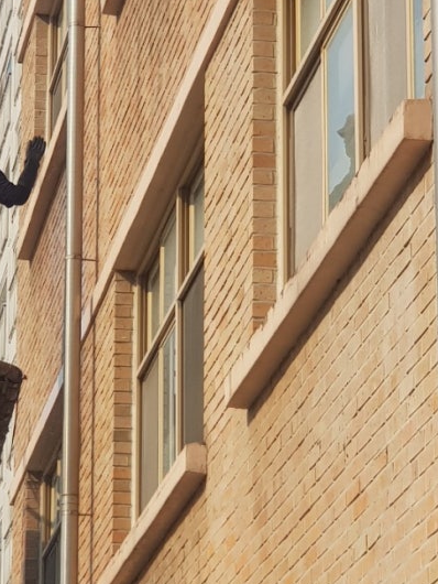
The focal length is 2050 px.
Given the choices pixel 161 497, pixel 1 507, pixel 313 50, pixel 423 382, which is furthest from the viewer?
pixel 1 507

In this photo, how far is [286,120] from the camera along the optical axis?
10.4m

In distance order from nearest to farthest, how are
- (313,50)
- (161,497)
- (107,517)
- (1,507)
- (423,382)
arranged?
(423,382) → (313,50) → (161,497) → (107,517) → (1,507)

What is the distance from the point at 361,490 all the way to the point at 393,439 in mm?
466

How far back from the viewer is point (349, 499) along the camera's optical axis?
8284 millimetres

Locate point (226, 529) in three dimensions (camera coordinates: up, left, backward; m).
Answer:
(-1.21, -0.04, -10.53)

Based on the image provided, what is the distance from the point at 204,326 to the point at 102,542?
120 inches

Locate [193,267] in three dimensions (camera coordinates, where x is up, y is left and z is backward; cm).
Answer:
(15, 16, -1239)

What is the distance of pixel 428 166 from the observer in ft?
24.6

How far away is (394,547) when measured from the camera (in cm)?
759

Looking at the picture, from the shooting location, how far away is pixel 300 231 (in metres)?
10.0

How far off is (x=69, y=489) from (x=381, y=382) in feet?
24.2

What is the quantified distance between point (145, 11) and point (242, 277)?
3.86m

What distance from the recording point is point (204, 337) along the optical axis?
11.7m

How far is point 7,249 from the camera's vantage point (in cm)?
3369

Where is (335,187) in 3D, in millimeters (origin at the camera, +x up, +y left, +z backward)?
(473, -528, -9338)

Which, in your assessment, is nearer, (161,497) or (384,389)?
(384,389)

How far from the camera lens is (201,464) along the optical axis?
36.4 ft

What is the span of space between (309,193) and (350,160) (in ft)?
2.71

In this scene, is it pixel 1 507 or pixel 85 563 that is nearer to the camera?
pixel 85 563

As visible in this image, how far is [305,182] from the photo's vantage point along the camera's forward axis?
998 centimetres

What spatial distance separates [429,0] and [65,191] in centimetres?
993
